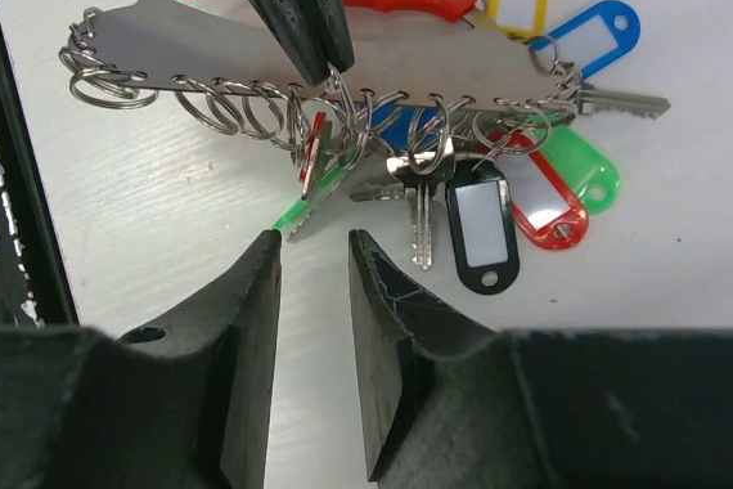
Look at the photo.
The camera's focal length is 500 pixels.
### Say left or right: where is the gripper relative to the red-tagged key at [548, 211] in the picture?
left

### so is the small silver key at [422, 183] within 110 millimeters of the fingertips in a straight line or what? True or false?
true

